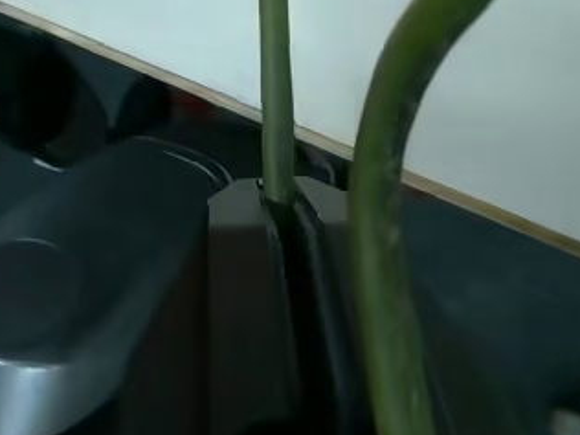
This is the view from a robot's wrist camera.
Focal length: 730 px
Measured in 3D, the distance from the spot at (230, 345) to the spot at (281, 250) is 0.6 in.
The distance between the lens and the spot at (175, 296) is 2.8 in.
Between the spot at (281, 250) and the spot at (70, 35), the nearer to the camera turns out to be the spot at (281, 250).
Measured from the camera, the farther of the spot at (522, 136) and the spot at (199, 257) is the spot at (522, 136).
The estimated distance from the spot at (199, 257) to the spot at (175, 296) is 0.2 in.
In this image, the depth of the spot at (283, 375) is roughly 2.4 in.
The spot at (230, 345) appears at a camera distance of 2.5 in.
